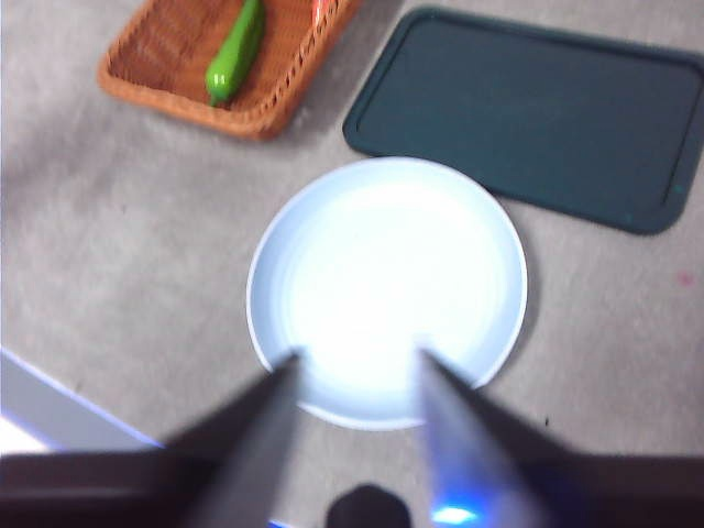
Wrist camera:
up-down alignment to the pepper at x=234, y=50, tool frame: Up 9 cm.
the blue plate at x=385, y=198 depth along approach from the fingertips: 28 cm.
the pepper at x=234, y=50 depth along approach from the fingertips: 36 cm.
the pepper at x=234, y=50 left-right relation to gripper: Left.
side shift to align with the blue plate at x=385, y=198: Right 2 cm.
